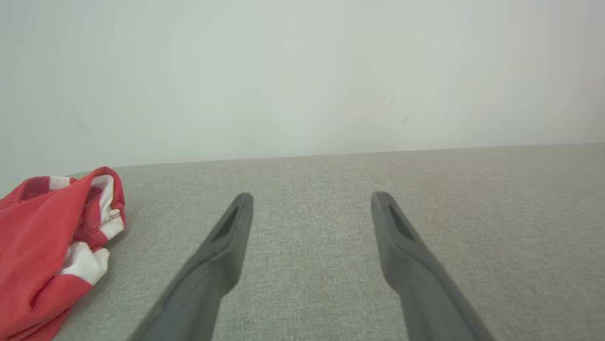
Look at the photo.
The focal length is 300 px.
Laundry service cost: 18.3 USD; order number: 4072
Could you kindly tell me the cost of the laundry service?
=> 18.3 USD
How far into the scene is point (362, 135), counting from the camera?
=> Approximately 56.4 cm
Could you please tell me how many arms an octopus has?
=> Eight arms
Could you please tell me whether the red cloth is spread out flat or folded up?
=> The red cloth is loosely folded up.
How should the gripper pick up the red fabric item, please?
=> Pinch a raised edge of the fabric gently and lift it slowly so it doesn't slip.
Quick one: depth of the pale wall at (309, 52)?
=> Approximately 49.9 cm
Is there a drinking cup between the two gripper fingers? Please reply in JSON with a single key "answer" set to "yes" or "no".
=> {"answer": "no"}
